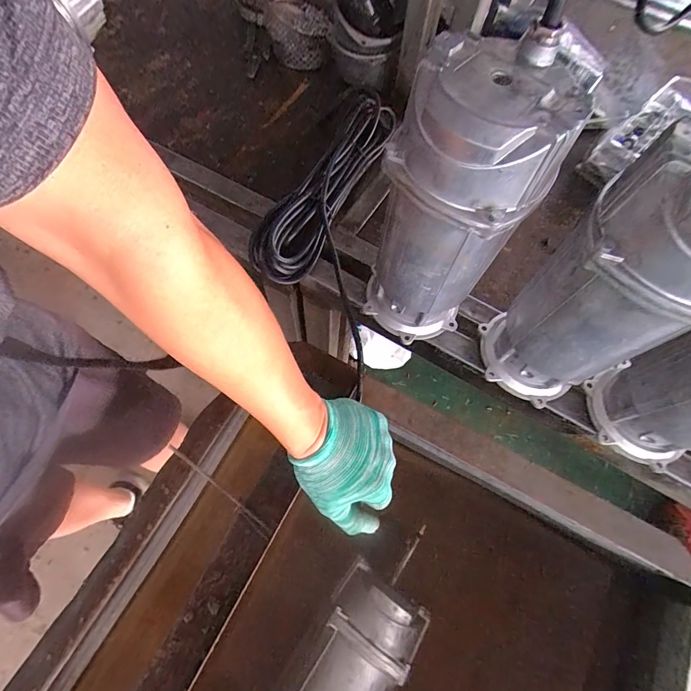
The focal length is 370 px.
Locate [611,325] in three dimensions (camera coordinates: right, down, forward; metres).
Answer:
(0.219, -0.016, 0.308)

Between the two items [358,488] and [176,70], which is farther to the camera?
[176,70]

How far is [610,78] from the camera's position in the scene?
2.402ft

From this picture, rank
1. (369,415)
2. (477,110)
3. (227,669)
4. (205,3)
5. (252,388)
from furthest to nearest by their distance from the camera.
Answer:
1. (205,3)
2. (227,669)
3. (369,415)
4. (252,388)
5. (477,110)

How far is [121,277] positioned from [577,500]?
50.8 cm

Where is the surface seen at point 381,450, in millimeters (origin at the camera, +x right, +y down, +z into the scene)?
(36, 105, 374)

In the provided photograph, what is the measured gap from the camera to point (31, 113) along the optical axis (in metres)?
0.148

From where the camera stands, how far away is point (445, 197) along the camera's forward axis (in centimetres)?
28.4

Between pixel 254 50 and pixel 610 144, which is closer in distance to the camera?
pixel 610 144

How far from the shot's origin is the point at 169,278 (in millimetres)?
200

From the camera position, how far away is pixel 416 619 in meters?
0.480

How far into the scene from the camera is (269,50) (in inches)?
29.10

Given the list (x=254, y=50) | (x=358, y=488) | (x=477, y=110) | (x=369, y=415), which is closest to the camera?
(x=477, y=110)

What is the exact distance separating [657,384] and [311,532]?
1.678 feet

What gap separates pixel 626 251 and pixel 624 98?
2.385 ft

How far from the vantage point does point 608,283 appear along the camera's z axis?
28.7 centimetres

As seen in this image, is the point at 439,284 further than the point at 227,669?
No

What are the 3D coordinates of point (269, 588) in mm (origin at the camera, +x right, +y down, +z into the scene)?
(-119, 381, 586)

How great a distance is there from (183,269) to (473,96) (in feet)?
0.706

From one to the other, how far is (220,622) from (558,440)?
118.9 centimetres

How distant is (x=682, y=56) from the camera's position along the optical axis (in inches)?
31.48

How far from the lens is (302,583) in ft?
1.919

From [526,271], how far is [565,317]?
24.6cm
